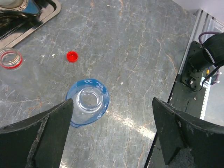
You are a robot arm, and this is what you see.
The surface at 145,57 appears at a camera distance of 448 mm.
The distance from the camera to the surface at 105,115 comes out to 356 mm.
Straight-line distance, the surface at 145,57 to the surface at 196,49: 221 mm.
Seen from the camera, the surface at 63,153 lies at a depth of 304 mm.
The picture puts the surface at 64,158 at a depth of 301 mm.
